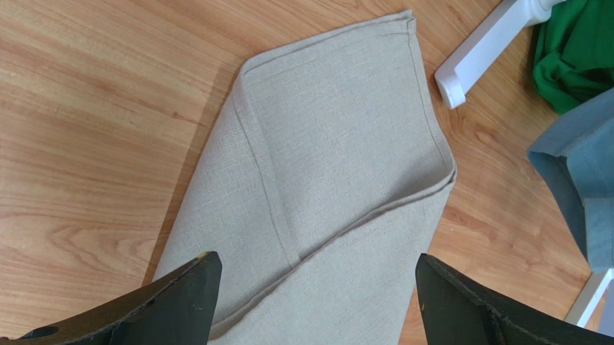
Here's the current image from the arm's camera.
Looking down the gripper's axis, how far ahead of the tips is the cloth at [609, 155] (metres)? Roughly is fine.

0.17 metres or so.

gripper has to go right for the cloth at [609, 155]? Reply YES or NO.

YES

